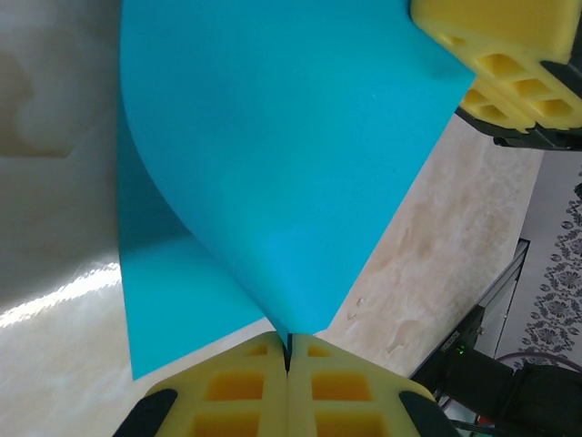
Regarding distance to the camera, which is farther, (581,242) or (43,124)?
(581,242)

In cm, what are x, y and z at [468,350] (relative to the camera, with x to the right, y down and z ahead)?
(21.1, 14.8, 40.7)

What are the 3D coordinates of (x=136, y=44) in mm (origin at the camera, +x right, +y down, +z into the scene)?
(-38, -45, 90)

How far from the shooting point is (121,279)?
0.363 feet

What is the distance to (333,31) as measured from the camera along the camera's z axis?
8.9 centimetres

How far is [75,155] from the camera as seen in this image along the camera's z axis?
92 millimetres

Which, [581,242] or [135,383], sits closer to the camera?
[135,383]

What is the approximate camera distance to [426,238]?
0.901 ft

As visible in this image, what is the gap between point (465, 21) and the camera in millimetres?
89

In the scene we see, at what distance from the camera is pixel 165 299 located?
12.4 centimetres

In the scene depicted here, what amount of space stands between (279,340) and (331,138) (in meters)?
0.056

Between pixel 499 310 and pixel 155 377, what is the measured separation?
0.622m

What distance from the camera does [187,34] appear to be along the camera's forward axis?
8.8 cm

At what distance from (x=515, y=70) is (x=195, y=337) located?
0.449ft

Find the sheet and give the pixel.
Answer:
(272, 155)

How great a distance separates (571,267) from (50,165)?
714 mm

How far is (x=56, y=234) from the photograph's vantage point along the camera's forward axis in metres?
0.094

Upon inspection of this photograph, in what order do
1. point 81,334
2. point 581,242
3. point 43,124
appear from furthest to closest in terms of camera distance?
point 581,242 → point 81,334 → point 43,124
